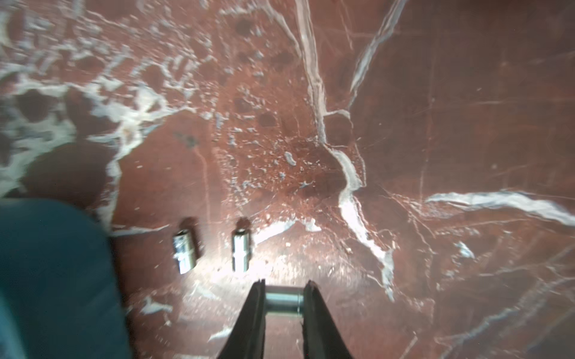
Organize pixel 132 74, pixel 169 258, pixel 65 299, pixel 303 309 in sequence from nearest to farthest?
pixel 303 309 < pixel 65 299 < pixel 132 74 < pixel 169 258

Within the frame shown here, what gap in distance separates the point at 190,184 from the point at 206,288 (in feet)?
0.25

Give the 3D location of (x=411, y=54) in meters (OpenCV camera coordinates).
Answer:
(0.078, -0.068, 0.121)

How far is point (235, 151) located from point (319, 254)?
0.09m

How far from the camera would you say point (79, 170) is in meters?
0.14

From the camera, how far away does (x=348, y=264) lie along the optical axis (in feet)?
0.48

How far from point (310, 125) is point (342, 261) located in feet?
0.30

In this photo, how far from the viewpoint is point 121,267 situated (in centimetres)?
15.6

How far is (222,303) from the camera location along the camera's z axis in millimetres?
157

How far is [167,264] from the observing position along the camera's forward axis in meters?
0.15

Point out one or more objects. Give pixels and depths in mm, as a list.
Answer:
- socket (283, 300): 92 mm

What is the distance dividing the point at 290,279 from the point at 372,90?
0.438ft

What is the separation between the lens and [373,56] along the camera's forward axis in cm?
12.2

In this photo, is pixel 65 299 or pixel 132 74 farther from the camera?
pixel 132 74

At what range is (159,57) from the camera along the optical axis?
0.421 ft

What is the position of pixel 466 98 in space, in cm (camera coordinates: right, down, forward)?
(11.3, -4.5, 12.4)

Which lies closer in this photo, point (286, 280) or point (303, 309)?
point (303, 309)

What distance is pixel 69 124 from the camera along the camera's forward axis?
138mm
